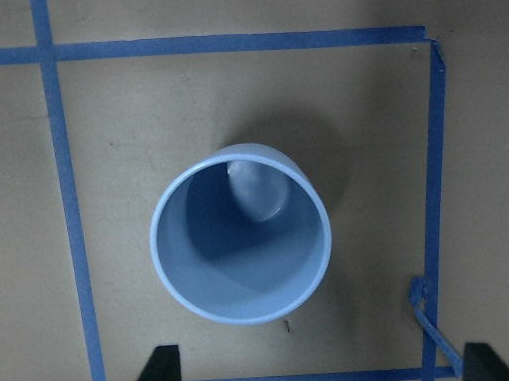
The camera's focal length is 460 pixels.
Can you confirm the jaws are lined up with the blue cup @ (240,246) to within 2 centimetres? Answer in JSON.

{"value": false}

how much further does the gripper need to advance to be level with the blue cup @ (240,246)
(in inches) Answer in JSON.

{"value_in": 4.7}

